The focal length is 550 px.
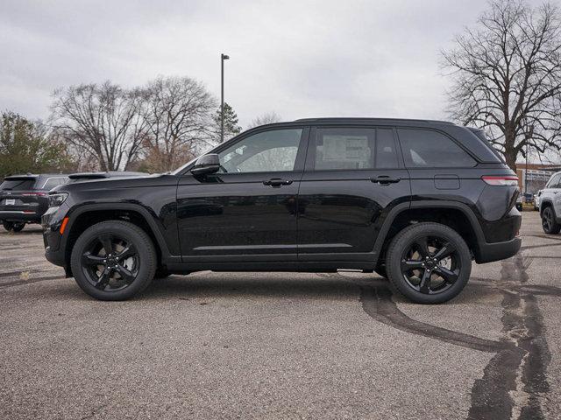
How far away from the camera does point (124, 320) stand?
462 cm

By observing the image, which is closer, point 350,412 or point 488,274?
point 350,412

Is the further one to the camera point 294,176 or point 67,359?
point 294,176

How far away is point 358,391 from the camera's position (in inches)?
118

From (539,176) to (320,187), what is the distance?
2475 inches

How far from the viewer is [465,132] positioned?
550cm

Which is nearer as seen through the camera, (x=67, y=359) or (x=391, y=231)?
(x=67, y=359)

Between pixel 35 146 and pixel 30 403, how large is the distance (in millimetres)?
40395

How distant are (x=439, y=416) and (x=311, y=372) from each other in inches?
34.4

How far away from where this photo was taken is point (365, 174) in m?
5.30

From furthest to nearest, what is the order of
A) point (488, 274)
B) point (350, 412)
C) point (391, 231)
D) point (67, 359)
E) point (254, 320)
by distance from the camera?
point (488, 274), point (391, 231), point (254, 320), point (67, 359), point (350, 412)

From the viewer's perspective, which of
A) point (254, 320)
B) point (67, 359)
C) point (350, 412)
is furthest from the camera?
point (254, 320)

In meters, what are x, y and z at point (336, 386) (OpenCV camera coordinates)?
(0.31, 0.99, 3.09)

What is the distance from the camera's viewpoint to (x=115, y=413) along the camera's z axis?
8.93 feet

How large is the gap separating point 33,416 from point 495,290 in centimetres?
490

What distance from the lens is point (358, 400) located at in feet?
9.46

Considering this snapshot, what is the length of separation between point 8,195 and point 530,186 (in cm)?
5740

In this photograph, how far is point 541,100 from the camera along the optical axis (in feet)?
127

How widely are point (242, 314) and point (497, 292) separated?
284 cm

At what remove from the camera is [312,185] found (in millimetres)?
5273

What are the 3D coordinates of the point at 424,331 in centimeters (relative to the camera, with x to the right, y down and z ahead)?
(111, 94, 427)

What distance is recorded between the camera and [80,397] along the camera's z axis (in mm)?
2924

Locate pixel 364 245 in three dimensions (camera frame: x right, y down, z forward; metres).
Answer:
(0.80, 0.34, 5.30)
